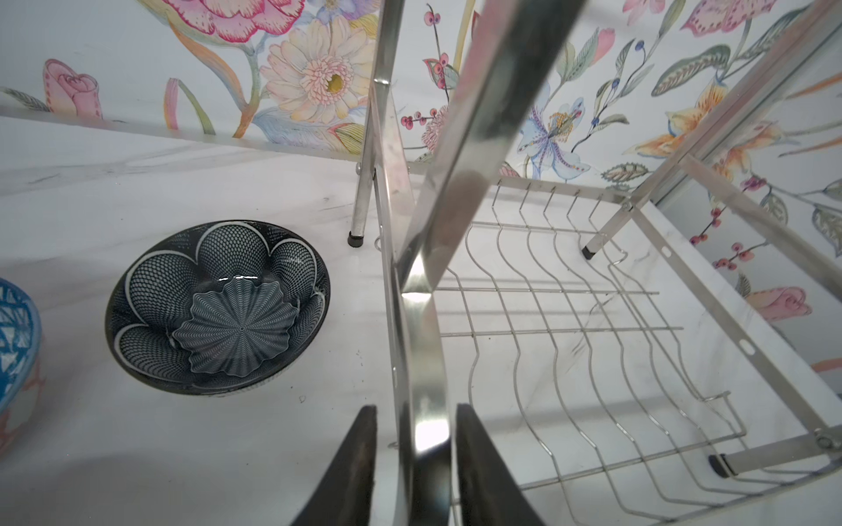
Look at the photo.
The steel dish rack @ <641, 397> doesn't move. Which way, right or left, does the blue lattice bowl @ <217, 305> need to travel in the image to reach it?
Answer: right
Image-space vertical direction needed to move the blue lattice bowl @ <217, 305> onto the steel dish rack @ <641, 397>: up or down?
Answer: down
